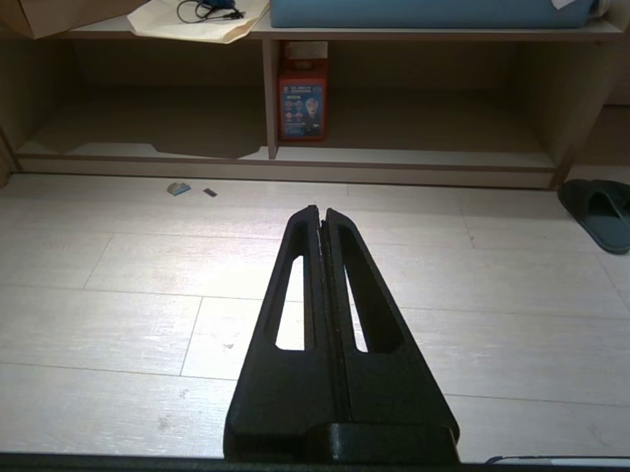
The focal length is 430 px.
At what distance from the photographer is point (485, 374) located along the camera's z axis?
0.84 meters

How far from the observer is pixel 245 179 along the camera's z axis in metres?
1.28

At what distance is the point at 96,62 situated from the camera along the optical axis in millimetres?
1528

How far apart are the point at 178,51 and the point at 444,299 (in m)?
1.23

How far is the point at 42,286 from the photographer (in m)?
0.96

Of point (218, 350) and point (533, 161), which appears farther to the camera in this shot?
point (533, 161)

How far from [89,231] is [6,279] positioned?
8.84 inches

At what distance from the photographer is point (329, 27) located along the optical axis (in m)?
1.01

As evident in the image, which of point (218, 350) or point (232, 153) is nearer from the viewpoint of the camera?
point (218, 350)

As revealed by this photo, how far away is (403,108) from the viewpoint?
145.2 centimetres

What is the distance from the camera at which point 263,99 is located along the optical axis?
147.8cm

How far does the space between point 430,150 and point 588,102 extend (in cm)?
39.1

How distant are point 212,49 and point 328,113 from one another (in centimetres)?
48.2

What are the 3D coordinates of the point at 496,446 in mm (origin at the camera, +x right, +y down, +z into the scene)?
(307, 358, 743)

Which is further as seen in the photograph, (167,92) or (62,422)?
(167,92)

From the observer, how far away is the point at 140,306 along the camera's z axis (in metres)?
0.93

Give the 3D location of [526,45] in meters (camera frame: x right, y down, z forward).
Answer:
(0.671, -0.609, 1.415)

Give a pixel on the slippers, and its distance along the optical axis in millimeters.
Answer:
(606,207), 1161 millimeters
